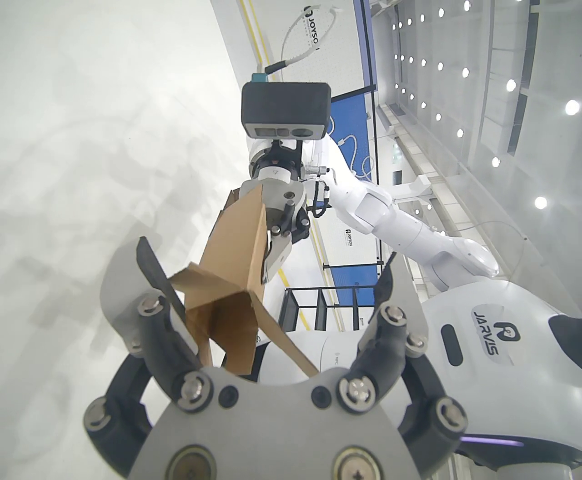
Measured from the camera, the closer of pixel (363, 407) and pixel (296, 256) is pixel (363, 407).
Seen from the camera, pixel (259, 41) lies at a depth of 8 ft.
Measured in 3D, the distance from pixel (308, 282) to pixel (408, 122) is 18 ft.
